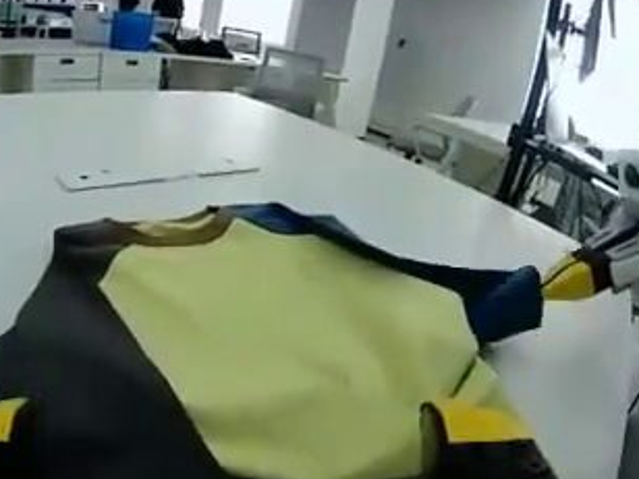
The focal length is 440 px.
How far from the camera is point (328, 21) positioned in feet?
13.264

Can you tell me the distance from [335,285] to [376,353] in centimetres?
10.4

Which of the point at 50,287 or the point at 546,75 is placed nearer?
the point at 50,287

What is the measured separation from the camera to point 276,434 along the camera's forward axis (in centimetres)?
21.4

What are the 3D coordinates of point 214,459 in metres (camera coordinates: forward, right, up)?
(0.189, -0.046, -0.107)

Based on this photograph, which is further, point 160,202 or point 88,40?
point 88,40

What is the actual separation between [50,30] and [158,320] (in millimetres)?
6000

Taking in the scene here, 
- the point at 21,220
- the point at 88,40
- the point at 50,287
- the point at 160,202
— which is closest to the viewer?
the point at 50,287

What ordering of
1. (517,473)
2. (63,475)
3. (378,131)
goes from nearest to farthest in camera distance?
(517,473), (63,475), (378,131)

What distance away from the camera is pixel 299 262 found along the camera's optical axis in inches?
15.87

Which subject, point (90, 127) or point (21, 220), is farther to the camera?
point (90, 127)

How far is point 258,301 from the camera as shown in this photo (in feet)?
1.085

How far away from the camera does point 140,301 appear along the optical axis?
0.290 meters

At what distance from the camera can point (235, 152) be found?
0.686 meters

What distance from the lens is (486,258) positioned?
55.0cm

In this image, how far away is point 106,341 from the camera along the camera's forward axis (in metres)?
0.234

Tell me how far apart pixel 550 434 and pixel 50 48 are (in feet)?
8.578

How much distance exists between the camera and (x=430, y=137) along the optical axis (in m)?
3.191

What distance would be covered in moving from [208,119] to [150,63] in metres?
1.789

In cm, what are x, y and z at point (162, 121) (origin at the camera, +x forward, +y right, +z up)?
(76.4, -28.9, 22.4)

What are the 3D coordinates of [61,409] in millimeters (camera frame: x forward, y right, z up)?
(169, -117, -83)

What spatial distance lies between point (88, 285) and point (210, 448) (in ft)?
0.543

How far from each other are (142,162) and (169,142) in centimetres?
12.7
